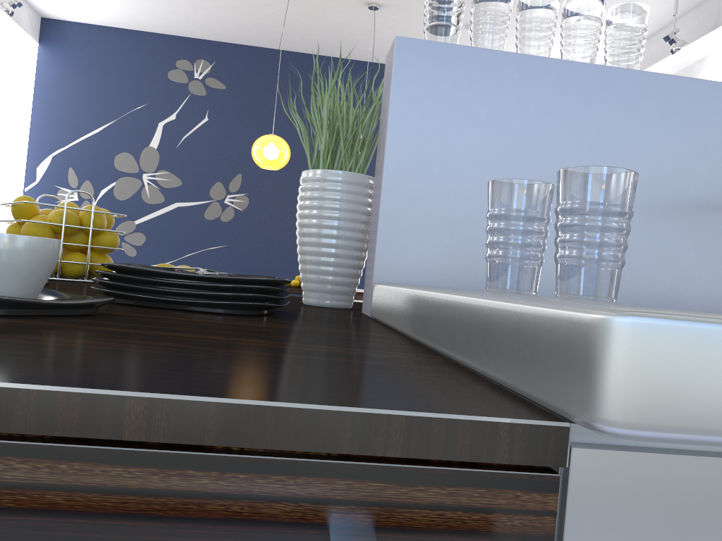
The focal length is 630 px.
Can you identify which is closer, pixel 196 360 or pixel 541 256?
pixel 196 360

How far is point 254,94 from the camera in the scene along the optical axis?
7.26 meters

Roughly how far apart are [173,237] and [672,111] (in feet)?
21.9

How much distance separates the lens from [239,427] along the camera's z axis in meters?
0.26

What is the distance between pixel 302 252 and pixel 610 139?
22.1 inches

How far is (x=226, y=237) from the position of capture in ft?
23.7

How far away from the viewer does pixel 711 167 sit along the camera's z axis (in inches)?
41.4

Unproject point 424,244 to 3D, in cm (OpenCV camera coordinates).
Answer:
(10, -4, 99)

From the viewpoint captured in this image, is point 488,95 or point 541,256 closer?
point 541,256

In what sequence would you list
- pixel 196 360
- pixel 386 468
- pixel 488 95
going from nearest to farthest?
pixel 386 468 < pixel 196 360 < pixel 488 95

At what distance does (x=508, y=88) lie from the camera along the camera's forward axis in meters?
1.01

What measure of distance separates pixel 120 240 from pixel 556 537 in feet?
24.2

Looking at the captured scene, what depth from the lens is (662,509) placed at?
289mm

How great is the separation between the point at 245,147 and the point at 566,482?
23.9ft

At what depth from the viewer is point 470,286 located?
1002 mm

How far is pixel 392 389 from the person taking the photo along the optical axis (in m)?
0.33

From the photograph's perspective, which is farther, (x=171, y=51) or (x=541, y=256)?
(x=171, y=51)

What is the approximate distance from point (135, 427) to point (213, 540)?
58 millimetres

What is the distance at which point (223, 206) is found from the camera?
23.7 feet

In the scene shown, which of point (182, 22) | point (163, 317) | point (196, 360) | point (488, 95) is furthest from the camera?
point (182, 22)

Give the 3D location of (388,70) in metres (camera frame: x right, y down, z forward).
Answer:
(0.05, -0.33, 1.04)

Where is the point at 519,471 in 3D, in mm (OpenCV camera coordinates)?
(71, 91, 281)

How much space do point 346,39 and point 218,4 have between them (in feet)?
4.57
